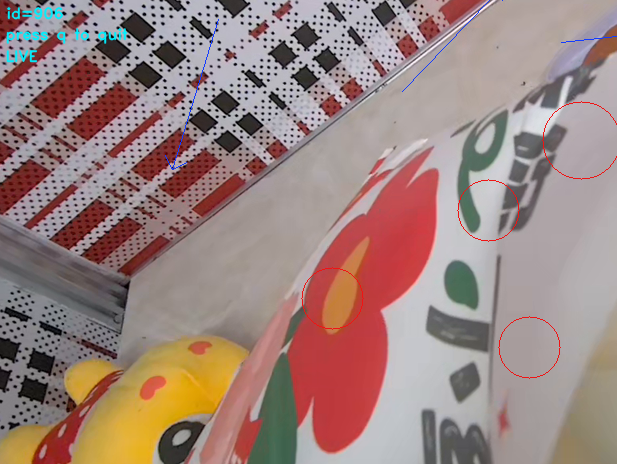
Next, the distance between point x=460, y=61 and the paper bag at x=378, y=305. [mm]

about 414 millimeters

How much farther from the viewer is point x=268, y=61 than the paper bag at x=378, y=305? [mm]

about 465 millimeters

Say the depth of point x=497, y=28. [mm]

about 480 millimeters

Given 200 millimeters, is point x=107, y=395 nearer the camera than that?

no

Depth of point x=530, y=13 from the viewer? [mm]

about 457 millimeters

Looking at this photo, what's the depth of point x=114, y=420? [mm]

about 402 millimeters

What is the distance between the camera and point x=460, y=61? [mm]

about 495 millimeters

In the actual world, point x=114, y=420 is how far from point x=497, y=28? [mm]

about 415 millimeters

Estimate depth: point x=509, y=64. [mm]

about 444 millimeters

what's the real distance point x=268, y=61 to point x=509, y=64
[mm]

about 266 millimeters

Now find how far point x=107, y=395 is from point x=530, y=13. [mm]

about 435 millimeters

